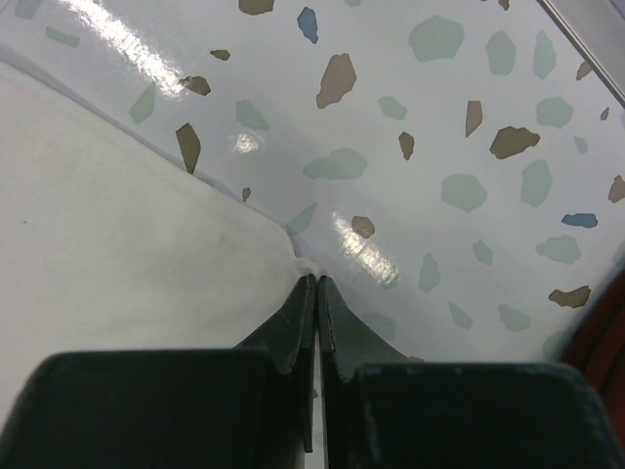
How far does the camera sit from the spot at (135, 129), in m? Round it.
0.14m
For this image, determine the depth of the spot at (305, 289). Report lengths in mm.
129mm
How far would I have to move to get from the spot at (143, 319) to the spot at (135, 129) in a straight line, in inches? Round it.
3in
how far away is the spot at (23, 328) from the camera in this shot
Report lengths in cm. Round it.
14cm
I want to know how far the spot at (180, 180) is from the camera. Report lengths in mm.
141mm
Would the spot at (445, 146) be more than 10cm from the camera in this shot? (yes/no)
yes
